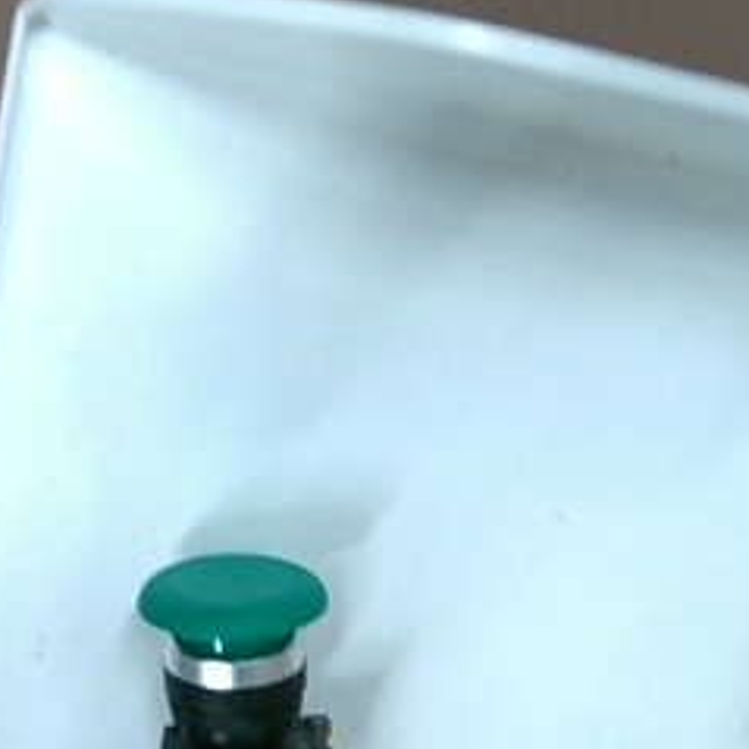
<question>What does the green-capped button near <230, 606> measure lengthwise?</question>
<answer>I make the green-capped button near <230, 606> about 0.037 m.</answer>
